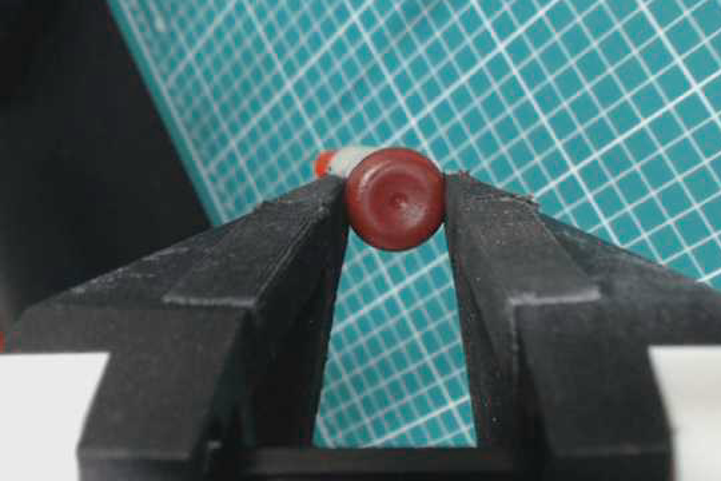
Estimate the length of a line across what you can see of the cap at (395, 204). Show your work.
Physical span ≈ 1.8 cm
Edges: (395, 148), (395, 250)
Span in pixels = 250 - 148 = 102 px
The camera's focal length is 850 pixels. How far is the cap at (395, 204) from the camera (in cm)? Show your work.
Distance = focal length · physical span / span in pixels = 850 · 1.8 / 102 = 15.0 cm
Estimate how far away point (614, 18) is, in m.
0.265
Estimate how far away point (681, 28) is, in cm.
25.1
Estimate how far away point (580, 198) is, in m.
0.281
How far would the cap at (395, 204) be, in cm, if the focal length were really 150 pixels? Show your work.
Distance = focal length · physical span / span in pixels = 150 · 1.8 / 102 = 2.6 cm
